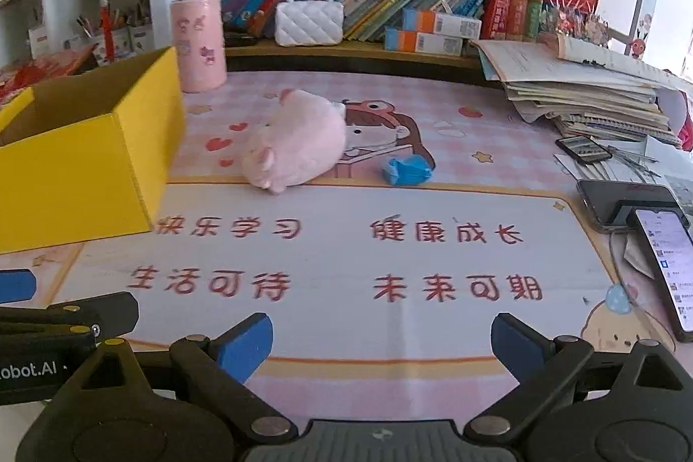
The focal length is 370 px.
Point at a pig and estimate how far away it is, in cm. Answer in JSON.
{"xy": [298, 141], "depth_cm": 32.6}
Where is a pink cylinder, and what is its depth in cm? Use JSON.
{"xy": [199, 42], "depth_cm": 49.6}
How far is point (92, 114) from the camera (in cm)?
37.8
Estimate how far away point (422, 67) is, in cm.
66.6
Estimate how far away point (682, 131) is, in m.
0.506
